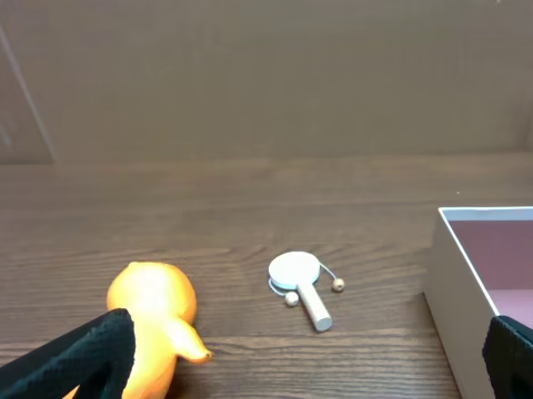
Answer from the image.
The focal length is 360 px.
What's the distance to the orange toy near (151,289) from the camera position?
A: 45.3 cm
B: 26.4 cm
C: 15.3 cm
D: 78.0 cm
B
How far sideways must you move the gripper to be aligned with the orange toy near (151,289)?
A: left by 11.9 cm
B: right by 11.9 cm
A
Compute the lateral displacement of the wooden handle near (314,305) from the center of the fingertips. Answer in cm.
Right by 0.1 cm.
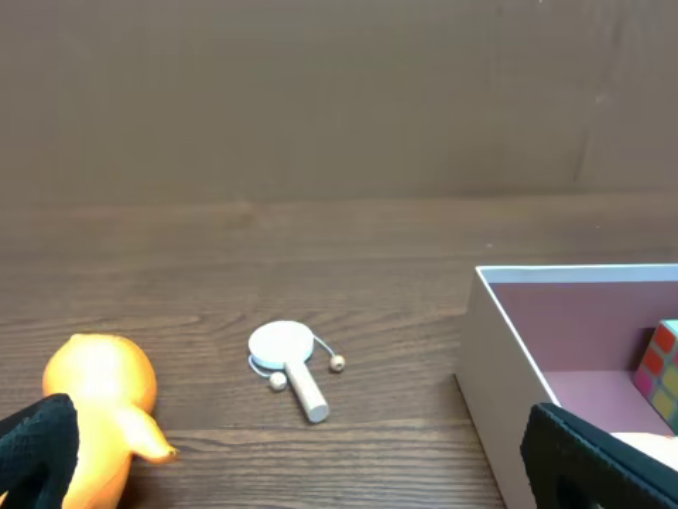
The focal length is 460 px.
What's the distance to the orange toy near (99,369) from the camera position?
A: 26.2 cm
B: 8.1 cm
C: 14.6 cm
A
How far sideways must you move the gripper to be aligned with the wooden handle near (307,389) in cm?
Right by 0.1 cm.
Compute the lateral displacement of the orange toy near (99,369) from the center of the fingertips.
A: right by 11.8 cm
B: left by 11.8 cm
B
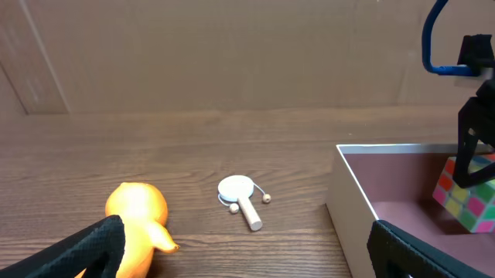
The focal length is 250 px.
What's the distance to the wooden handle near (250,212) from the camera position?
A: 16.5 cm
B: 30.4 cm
B
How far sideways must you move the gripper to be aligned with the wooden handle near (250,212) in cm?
Right by 0.1 cm.
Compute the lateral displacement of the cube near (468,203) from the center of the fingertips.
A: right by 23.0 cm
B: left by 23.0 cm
A
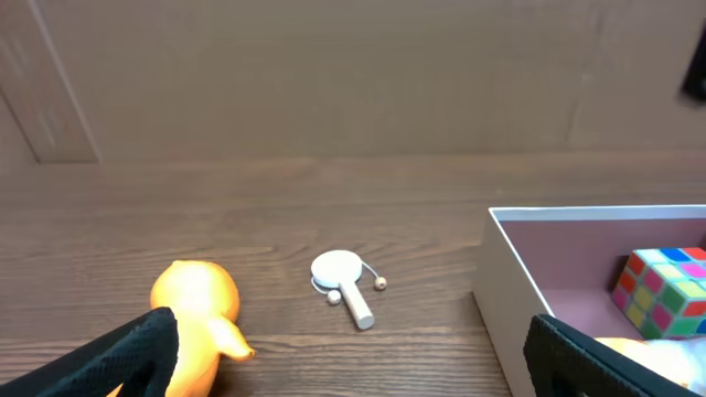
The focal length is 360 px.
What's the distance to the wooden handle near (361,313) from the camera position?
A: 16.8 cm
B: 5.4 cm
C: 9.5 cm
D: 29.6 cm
D
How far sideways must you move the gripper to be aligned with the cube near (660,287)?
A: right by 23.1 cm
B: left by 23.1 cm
A
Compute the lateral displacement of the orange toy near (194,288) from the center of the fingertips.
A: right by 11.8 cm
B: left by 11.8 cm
B
